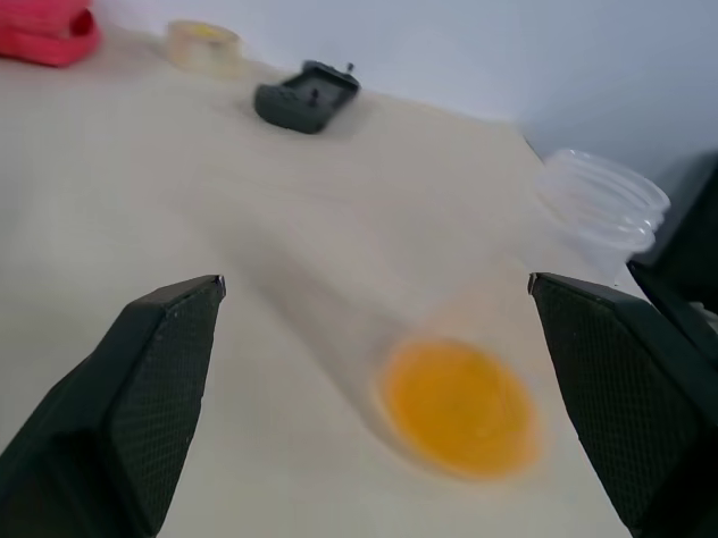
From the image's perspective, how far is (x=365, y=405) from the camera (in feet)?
0.88

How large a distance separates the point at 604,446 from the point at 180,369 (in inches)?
2.83

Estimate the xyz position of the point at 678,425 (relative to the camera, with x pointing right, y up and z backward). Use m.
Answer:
(0.042, -0.021, -0.059)

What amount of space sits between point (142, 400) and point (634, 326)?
7.4cm

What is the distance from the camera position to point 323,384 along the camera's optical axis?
273 mm

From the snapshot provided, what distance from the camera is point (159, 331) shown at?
0.225 ft

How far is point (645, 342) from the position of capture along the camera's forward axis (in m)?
0.07

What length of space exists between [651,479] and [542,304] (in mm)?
41

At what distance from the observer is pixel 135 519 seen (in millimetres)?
62

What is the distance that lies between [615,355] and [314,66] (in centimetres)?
70.9

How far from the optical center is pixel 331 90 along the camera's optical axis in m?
0.66

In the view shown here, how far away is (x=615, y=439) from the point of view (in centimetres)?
7.1

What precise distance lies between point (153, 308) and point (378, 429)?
20.9 centimetres

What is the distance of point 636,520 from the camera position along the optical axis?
0.07m

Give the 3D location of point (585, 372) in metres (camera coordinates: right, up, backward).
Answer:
(0.040, -0.019, -0.080)

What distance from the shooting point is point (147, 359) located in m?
0.06

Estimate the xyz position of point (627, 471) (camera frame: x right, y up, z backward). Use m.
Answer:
(0.041, -0.031, -0.068)
